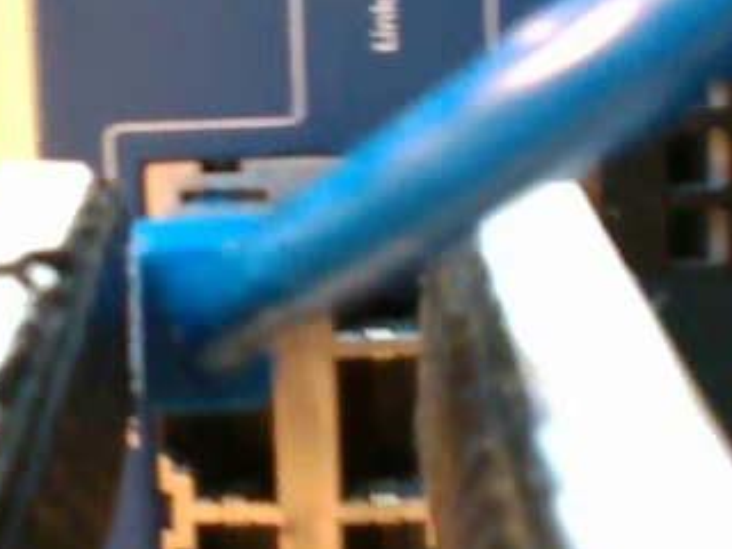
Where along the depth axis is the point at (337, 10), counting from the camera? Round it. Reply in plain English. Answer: The depth at the point at (337, 10) is 11 cm.
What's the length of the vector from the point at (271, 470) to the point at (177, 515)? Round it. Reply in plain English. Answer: The distance separating the point at (271, 470) and the point at (177, 515) is roughly 1 cm.
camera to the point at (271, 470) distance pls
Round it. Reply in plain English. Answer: The camera is separated from the point at (271, 470) by 12 cm.
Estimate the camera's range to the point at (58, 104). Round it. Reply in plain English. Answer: From the viewpoint of this photo, the point at (58, 104) is 11 cm away.
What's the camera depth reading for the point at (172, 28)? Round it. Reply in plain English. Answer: The camera sees the point at (172, 28) at a depth of 11 cm.
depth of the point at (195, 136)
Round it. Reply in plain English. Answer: Looking through the camera, the point at (195, 136) is about 11 cm away.
